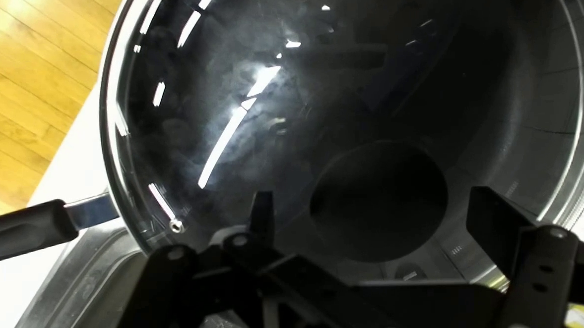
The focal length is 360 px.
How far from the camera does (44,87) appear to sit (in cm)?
117.8

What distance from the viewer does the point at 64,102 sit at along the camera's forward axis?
1.195 m

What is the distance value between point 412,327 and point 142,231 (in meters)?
0.169

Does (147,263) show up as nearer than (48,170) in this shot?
Yes

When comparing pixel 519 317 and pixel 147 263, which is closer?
pixel 519 317

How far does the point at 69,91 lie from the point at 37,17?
8.85 inches

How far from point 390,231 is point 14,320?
35.4 cm

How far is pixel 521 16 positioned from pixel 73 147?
302 millimetres

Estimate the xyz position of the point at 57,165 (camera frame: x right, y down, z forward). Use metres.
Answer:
(-0.172, 0.001, 0.273)

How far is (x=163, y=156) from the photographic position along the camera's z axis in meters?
0.216

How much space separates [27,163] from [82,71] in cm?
39.7

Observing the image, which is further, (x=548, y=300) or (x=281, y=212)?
(x=281, y=212)

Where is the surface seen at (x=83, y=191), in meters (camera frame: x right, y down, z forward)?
(-0.158, 0.020, 0.279)

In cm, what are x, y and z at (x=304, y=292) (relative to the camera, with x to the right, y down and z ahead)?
(0.3, 3.0, 8.6)

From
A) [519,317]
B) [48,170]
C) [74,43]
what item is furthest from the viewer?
[74,43]

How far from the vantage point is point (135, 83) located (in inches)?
7.49

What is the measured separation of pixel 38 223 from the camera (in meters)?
0.202

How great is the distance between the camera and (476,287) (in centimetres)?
9.5

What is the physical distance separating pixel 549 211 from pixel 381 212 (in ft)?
0.473

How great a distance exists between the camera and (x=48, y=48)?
1.135 m

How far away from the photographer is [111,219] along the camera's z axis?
0.722 feet

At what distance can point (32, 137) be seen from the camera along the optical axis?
1.238 meters

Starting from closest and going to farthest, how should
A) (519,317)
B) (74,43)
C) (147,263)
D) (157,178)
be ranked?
(519,317) < (147,263) < (157,178) < (74,43)
